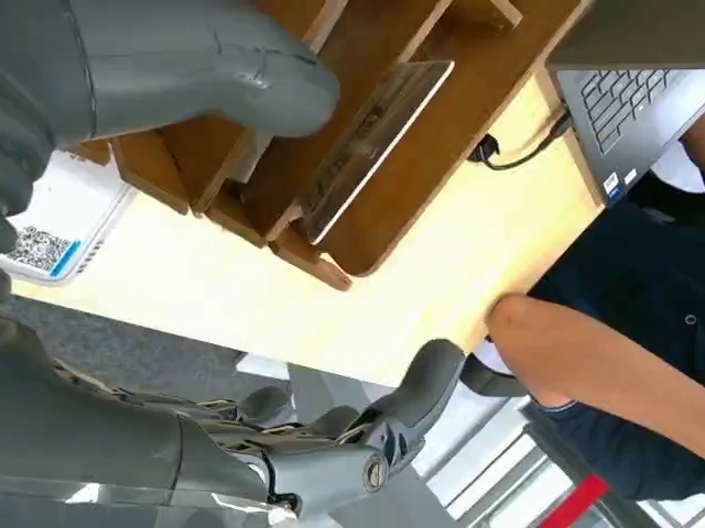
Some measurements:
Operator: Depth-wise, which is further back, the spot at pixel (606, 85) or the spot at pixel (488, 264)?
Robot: The spot at pixel (488, 264)
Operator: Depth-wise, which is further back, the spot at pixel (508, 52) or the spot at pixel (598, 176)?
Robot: The spot at pixel (598, 176)
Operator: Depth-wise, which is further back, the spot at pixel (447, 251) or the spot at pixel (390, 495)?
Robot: The spot at pixel (390, 495)
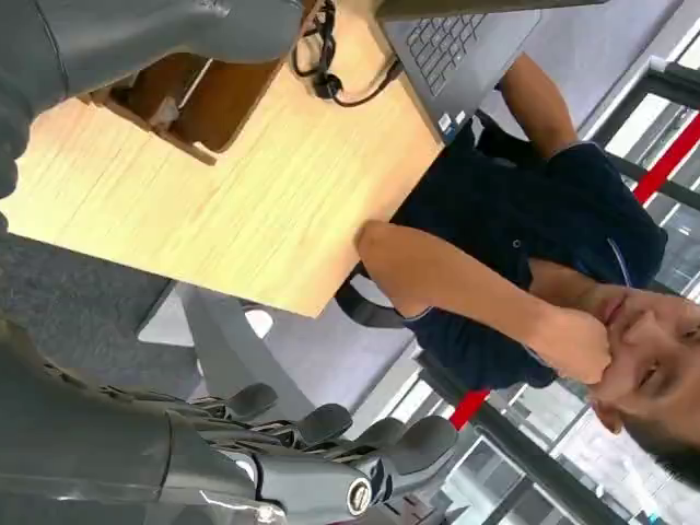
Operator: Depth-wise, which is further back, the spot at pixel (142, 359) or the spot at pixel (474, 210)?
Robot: The spot at pixel (142, 359)
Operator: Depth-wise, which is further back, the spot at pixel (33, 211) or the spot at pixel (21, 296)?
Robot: The spot at pixel (21, 296)
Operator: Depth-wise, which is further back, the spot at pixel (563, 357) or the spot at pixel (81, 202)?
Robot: The spot at pixel (563, 357)
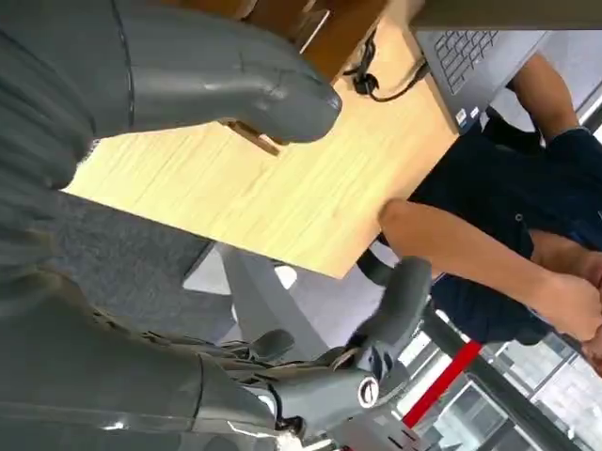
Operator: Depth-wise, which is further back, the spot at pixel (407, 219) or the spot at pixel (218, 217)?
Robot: The spot at pixel (407, 219)
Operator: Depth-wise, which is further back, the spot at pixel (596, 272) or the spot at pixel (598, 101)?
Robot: The spot at pixel (598, 101)
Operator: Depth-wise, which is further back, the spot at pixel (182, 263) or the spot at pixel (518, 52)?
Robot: The spot at pixel (182, 263)
